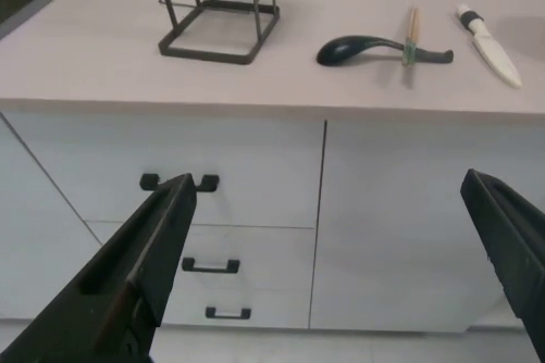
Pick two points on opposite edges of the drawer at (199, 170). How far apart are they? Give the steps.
Actual size ≈ 36.1 cm
Endpoints: (43, 166), (319, 174)
Apparent size = √((319 - 43)² + (174 - 166)²) = 276 px
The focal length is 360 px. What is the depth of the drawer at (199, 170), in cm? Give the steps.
Distance = focal length · actual size / apparent size = 360 · 36.1 / 276 = 47.1 cm
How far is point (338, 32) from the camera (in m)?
0.48
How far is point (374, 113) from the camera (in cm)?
37.4
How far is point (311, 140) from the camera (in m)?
0.42
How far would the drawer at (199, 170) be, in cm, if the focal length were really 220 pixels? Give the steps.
Distance = focal length · actual size / apparent size = 220 · 36.1 / 276 = 28.8 cm
